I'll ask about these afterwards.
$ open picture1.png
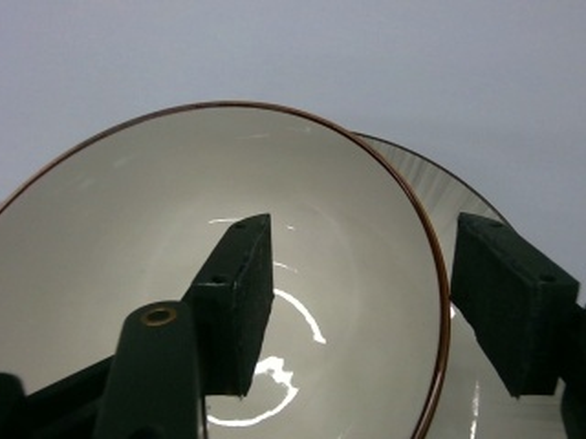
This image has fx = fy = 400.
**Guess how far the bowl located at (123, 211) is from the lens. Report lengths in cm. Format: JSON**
{"answer_cm": 12.7}

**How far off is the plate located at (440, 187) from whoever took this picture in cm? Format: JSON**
{"answer_cm": 15.1}

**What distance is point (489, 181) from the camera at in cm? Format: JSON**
{"answer_cm": 17.0}

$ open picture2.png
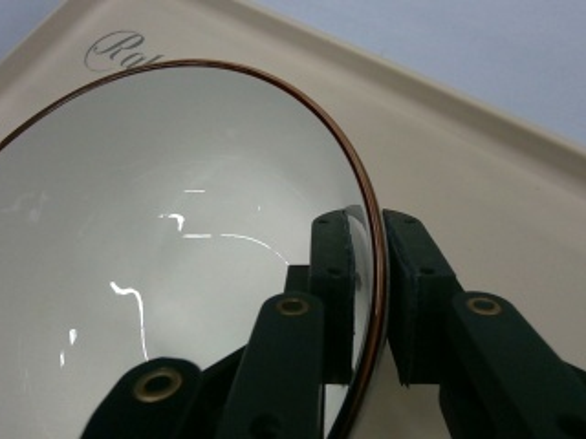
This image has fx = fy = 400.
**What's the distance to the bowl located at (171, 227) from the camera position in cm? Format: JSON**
{"answer_cm": 14.6}

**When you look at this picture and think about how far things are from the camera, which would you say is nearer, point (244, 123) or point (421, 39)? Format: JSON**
{"answer": "point (244, 123)"}

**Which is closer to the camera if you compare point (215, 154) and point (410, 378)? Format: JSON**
{"answer": "point (410, 378)"}

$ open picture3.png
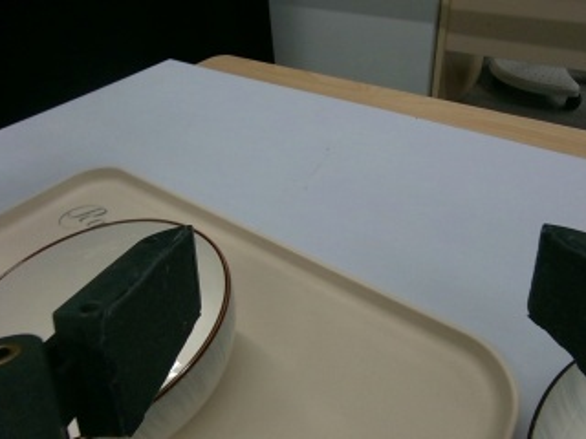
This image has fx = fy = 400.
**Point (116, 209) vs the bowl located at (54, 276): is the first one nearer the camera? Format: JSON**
{"answer": false}

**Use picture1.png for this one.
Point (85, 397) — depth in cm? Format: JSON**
{"answer_cm": 6.5}

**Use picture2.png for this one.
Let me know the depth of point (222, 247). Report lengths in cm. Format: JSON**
{"answer_cm": 14.1}

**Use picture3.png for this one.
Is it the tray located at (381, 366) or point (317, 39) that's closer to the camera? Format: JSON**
{"answer": "tray located at (381, 366)"}

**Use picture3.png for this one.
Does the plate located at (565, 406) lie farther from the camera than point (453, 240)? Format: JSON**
{"answer": false}

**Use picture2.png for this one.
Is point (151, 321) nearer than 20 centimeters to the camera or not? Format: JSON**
{"answer": true}

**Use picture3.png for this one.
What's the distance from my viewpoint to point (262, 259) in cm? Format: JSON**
{"answer_cm": 27.4}

